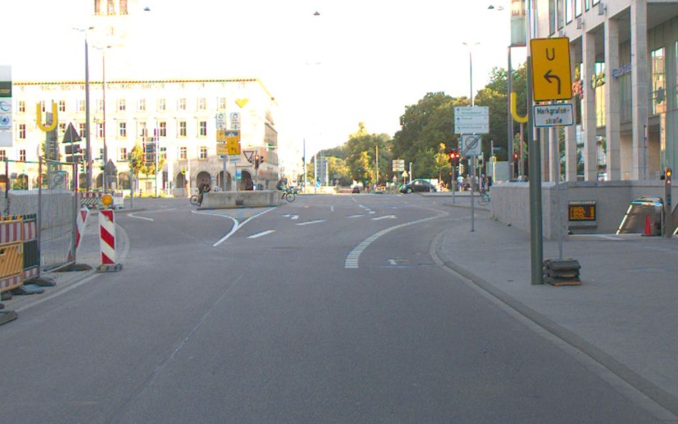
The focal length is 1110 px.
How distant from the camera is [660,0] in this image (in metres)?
51.0

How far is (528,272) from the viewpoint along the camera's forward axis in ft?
61.2

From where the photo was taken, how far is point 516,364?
9431 millimetres

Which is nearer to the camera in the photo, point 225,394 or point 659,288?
point 225,394

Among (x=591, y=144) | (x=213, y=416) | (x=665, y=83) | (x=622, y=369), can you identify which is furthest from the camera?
(x=591, y=144)

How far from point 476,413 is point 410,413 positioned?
43cm

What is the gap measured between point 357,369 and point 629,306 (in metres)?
5.14

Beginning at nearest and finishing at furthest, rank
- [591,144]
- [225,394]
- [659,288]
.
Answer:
[225,394], [659,288], [591,144]

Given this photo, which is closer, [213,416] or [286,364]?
[213,416]

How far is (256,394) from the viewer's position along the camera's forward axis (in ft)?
26.3

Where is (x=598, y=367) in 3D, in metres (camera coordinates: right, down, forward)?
(2.15, 1.22, 9.20)

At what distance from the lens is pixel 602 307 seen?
13.1m

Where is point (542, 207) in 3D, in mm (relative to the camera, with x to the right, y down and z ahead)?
(5410, -132, 29451)

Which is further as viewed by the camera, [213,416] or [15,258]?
[15,258]

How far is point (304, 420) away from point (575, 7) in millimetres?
60007

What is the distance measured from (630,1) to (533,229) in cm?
2454

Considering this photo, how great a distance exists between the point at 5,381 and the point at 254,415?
2540 mm

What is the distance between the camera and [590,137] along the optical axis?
61.4 meters

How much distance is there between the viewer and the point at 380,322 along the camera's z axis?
12.2 metres

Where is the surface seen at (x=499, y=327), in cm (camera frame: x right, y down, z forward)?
(171, 117, 1186)

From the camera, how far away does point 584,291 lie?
49.2ft

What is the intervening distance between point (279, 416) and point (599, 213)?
33.1m

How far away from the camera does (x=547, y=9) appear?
72.0 metres
